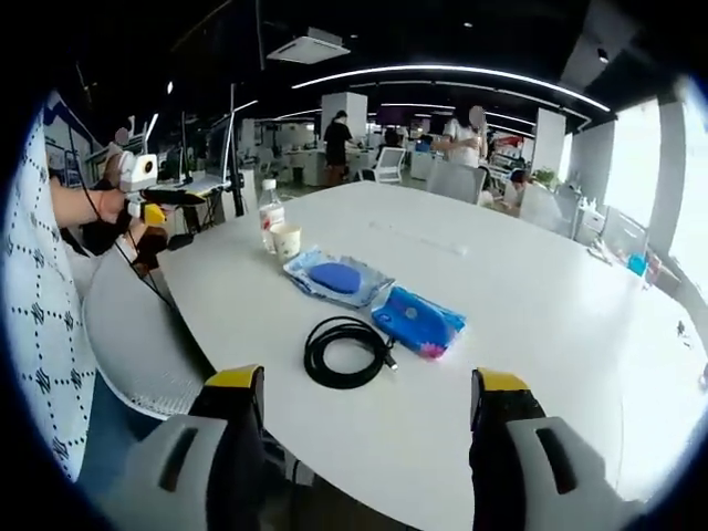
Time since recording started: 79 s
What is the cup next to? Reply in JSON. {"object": "cup", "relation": "next to", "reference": "plastic bottle"}
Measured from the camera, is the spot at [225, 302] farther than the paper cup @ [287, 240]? No
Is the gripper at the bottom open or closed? Open
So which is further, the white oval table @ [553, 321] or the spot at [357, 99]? The spot at [357, 99]
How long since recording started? 79 s
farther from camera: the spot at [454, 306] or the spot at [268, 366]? The spot at [454, 306]
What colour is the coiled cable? Black
